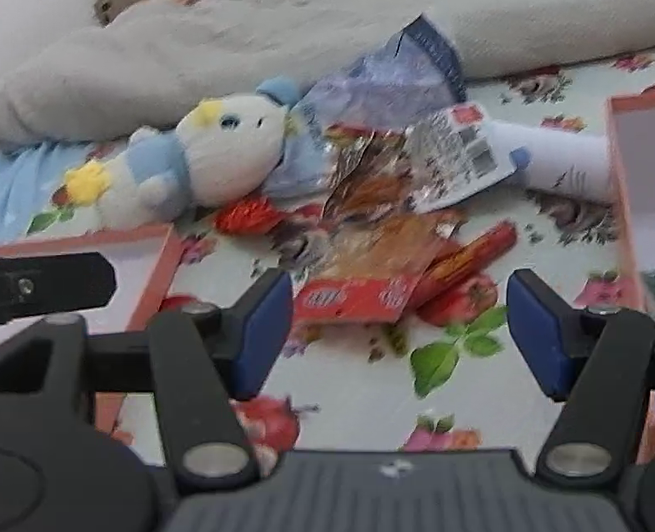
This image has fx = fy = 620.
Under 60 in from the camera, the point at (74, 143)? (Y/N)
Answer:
Y
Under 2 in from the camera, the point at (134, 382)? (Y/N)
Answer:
N
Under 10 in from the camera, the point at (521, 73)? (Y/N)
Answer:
N
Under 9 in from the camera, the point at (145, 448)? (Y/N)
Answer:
N
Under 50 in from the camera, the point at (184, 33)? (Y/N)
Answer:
Y
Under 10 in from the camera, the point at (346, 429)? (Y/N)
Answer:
N
